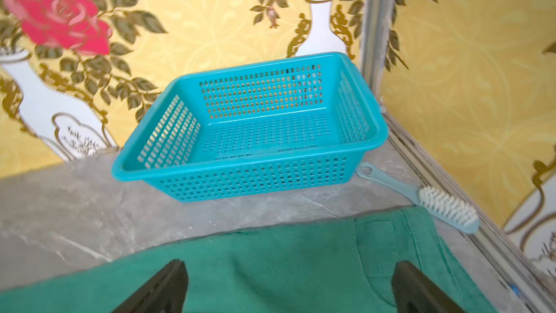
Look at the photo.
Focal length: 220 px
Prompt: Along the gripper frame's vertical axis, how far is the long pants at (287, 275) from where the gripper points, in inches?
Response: down 6.1 in

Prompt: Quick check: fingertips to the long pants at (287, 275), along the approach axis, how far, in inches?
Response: 4.2 in

